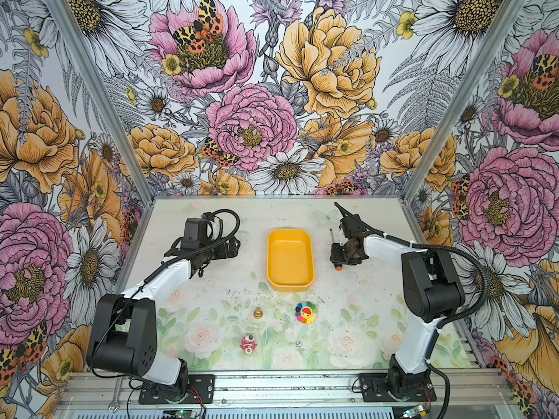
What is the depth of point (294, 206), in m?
1.221
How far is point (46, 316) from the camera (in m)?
0.693
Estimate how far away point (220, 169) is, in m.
1.166
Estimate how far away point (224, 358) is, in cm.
81.0
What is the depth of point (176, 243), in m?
0.718
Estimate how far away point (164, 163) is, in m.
1.139
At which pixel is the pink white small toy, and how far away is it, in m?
(248, 344), 0.788 m
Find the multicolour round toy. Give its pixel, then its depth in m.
(306, 313), 0.883 m
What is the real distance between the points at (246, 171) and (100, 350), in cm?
86.7
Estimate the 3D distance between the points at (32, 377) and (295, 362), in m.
0.668
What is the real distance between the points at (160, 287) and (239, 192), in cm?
79.7
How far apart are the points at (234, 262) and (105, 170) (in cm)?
56.2
